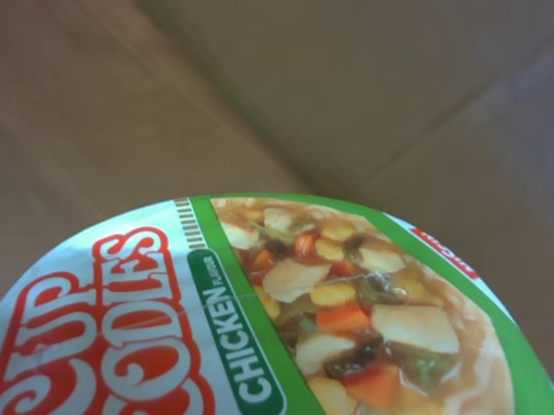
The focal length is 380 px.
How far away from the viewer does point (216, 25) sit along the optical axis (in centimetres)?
31.6

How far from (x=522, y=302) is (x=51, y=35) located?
1.345ft

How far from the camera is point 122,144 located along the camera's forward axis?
272mm

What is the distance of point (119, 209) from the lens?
24.8 cm

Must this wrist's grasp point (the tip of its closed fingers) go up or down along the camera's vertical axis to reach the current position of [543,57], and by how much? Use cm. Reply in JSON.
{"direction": "up", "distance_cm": 11.1}

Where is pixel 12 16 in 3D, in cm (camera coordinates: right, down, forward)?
(-21.0, -15.2, 27.9)

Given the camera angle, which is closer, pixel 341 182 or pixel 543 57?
pixel 543 57

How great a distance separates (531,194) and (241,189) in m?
0.19

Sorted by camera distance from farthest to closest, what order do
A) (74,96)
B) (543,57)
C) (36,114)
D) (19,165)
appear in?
(74,96)
(36,114)
(19,165)
(543,57)

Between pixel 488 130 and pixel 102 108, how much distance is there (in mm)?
266

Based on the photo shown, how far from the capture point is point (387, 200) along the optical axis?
29.9cm

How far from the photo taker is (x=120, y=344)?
0.07m

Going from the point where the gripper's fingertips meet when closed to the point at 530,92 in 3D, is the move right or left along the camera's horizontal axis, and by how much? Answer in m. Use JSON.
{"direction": "right", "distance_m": 0.143}

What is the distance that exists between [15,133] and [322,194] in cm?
24.1

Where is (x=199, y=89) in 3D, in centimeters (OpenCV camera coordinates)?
(-7.0, -10.7, 33.3)

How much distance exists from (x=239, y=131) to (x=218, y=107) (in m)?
0.03

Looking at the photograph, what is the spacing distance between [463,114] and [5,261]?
0.935 feet

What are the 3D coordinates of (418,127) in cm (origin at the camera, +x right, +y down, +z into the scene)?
(9.3, -5.3, 25.5)

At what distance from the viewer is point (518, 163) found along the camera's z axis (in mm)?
230

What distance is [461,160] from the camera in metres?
0.25

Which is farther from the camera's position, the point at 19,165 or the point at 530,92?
the point at 19,165

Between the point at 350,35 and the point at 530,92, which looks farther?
the point at 350,35

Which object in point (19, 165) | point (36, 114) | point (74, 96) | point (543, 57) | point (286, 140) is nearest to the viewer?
point (543, 57)

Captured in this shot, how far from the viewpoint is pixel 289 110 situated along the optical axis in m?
0.31

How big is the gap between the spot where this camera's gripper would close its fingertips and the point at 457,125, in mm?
206

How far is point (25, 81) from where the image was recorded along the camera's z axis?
0.852 ft

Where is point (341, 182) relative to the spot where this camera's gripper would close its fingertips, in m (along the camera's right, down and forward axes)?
(0.060, -0.055, 0.223)
